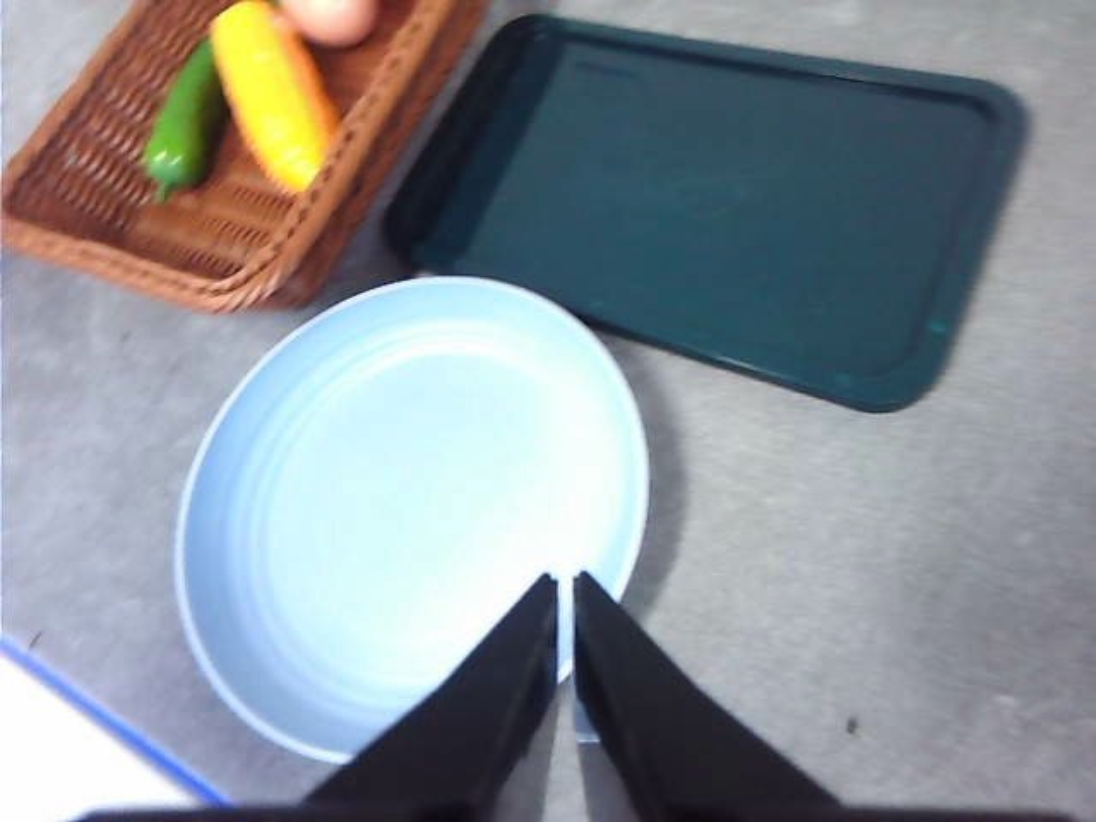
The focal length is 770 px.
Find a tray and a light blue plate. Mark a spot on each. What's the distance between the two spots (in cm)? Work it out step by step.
Tray: at (771, 214), depth ≈ 34.2 cm
Light blue plate: at (435, 446), depth ≈ 34.2 cm
Difference across the image ≈ 18.1 cm
Depth difference = 34.2 − 34.2 = 0.0 cm
Total distance = √(difference across the image² + depth difference²) = √(18.1² + 0.0²) = 18.1 cm
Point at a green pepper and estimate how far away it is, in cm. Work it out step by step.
Position in the image: (192, 119)
Edges: (163, 199), (213, 57)
Size in pixels = √((213 − 163)² + (199 − 57)²) = 151 px
True size ≈ 8.7 cm
Distance = focal length × true size / size in pixels = 770 × 8.7 / 151 = 44.4 cm
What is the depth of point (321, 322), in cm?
34.4
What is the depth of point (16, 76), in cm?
54.8
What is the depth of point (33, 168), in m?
0.38
